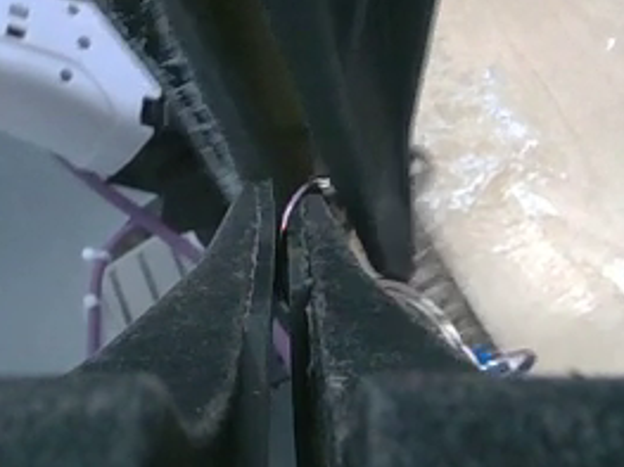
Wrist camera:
<question>Along the viewing direction, how far away is point column 274, row 254? A rough figure will do. Tell me briefly.</question>
<answer>12 cm.</answer>
<question>Next, the distance between point column 290, row 186 and point column 212, row 394. A rough figure will do. Tell me briefly.</question>
<answer>Roughly 8 cm in a straight line.</answer>
<question>Please compute the straight-line distance between point column 449, row 330 and point column 190, row 207. A rough figure will do. Tell me briefly.</question>
<answer>The distance is about 14 cm.</answer>
<question>I want to know how far point column 93, row 41 is from point column 330, row 250. A rough figure will do. Tell me briefly.</question>
<answer>Straight line: 30 cm.</answer>
<question>Tell me the distance from the viewpoint to point column 290, row 186. A rough figure will do. Tell me briefly.</question>
<answer>Estimated at 15 cm.</answer>
